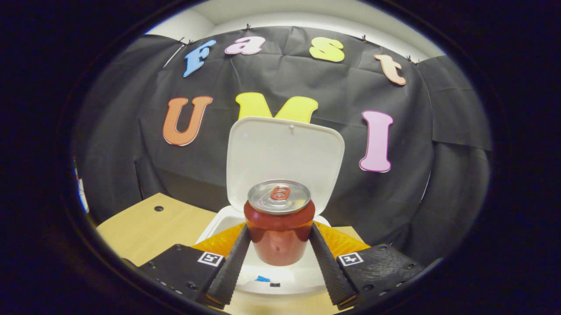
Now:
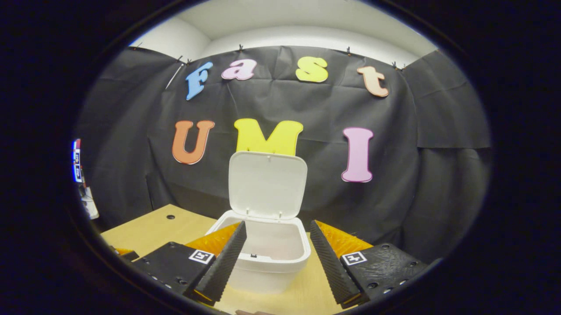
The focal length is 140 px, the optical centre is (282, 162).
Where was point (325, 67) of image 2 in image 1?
[341, 49]
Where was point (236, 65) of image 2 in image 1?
[242, 42]
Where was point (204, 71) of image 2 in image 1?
[205, 48]
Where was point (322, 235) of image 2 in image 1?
on the gripper
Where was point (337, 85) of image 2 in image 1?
[354, 67]
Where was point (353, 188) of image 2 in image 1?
[369, 179]
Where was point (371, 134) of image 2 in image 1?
[390, 120]
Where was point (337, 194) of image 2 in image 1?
[352, 183]
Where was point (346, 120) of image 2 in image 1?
[365, 103]
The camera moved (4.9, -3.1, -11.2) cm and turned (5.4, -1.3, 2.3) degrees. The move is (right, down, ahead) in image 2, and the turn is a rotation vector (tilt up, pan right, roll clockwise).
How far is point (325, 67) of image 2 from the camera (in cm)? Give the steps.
Match in image 1: (341, 49)
Lens distortion: too large to triangulate
Depth ≈ 65.0 cm
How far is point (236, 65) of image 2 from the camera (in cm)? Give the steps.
Match in image 1: (242, 42)
Lens distortion: too large to triangulate
Depth ≈ 69.1 cm
